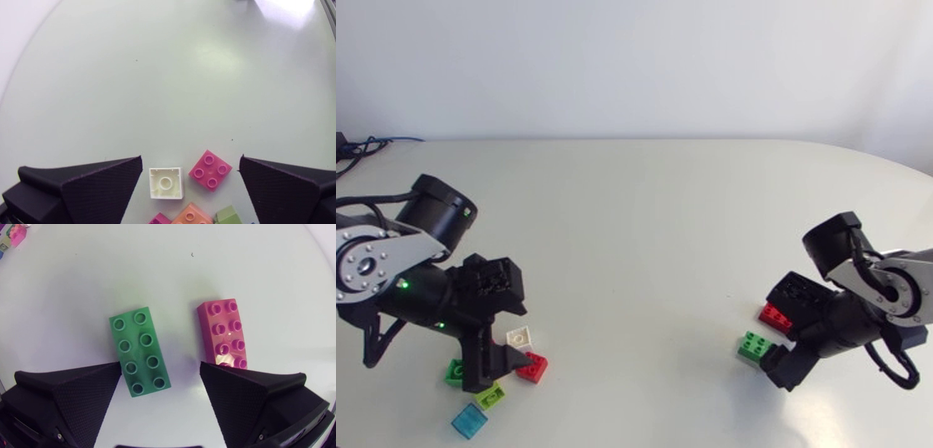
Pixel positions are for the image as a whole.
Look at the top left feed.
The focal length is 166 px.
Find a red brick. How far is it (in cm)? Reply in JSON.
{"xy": [209, 169], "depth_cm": 15.1}
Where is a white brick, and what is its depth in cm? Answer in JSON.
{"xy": [164, 183], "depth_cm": 15.7}
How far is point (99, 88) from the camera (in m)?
0.214
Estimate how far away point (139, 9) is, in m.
0.258
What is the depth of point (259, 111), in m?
0.182
